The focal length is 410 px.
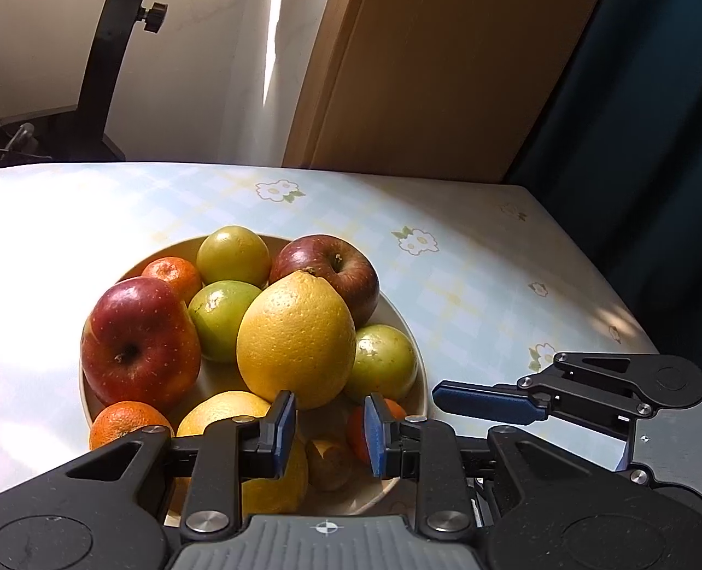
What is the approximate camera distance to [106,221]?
27.5 centimetres

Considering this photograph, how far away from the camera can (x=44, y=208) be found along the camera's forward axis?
0.859 ft

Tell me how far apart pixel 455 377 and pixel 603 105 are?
46.7 centimetres

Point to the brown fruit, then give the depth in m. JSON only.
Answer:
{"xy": [330, 462], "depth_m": 0.178}

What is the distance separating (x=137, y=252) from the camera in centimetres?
26.4

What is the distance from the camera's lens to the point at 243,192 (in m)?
0.35

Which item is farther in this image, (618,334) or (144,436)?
(618,334)

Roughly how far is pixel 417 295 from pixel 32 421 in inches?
11.18

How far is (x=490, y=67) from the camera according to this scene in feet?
1.35

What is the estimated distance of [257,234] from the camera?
0.823 feet

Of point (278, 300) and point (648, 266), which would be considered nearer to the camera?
point (278, 300)

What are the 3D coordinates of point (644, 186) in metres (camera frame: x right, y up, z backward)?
(0.406, 0.140, -0.444)

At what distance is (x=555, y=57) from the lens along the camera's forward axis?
16.54 inches

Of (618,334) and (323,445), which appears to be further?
(618,334)

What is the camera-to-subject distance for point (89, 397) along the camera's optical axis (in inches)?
6.28

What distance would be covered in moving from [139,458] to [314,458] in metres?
0.12

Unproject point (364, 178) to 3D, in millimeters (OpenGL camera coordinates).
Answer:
(16, 115, -431)

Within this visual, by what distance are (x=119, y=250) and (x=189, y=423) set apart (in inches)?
6.66
